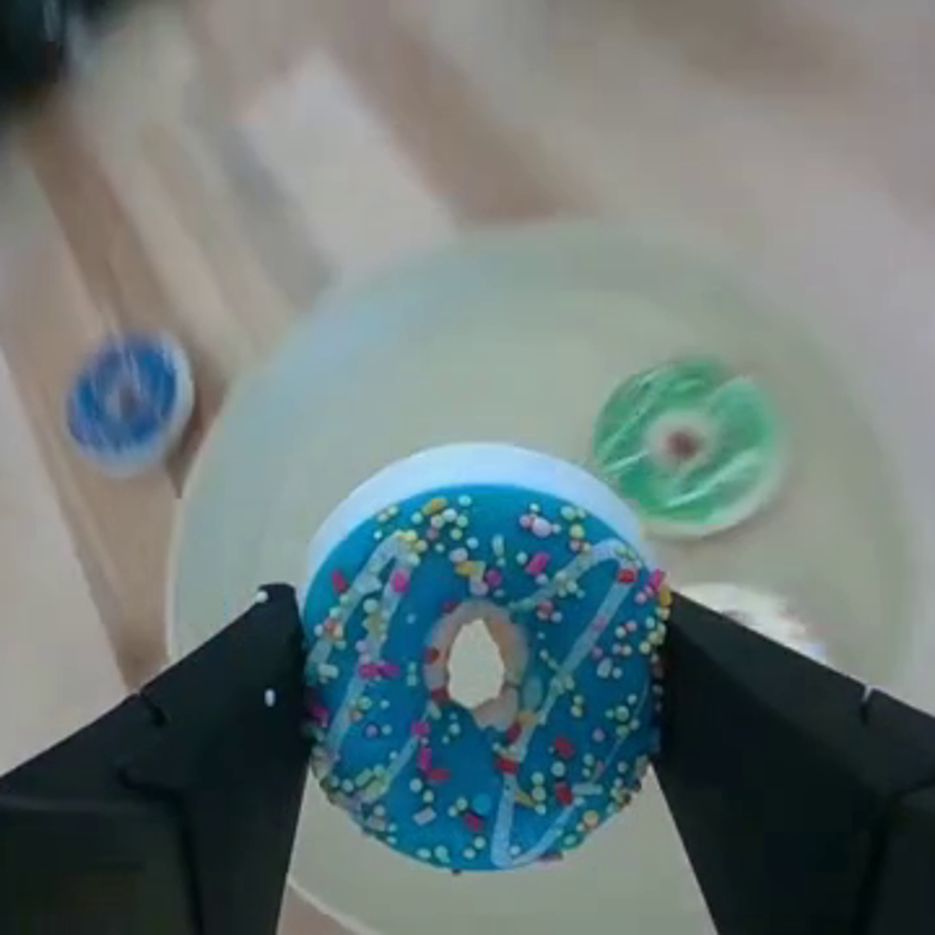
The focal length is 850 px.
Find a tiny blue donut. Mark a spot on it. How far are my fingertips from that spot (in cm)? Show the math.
Where the fingertips would meet: pixel (471, 619), depth ≈ 10.9 cm
Tiny blue donut: pixel (484, 536), depth ≈ 8.9 cm
Forward = object depth - fingertip depth = 8.9 - 10.9 = -2.0 cm
Right of the fingertips ≈ -0.1 cm
Down from the fingertips ≈ -1.2 cm
Distance = √(forward² + right² + down²) = √((-2.0)² + (-0.1)² + (-1.2)²) = 2.3 cm
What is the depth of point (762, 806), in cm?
7.5
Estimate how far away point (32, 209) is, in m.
0.373
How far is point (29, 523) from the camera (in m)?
0.314
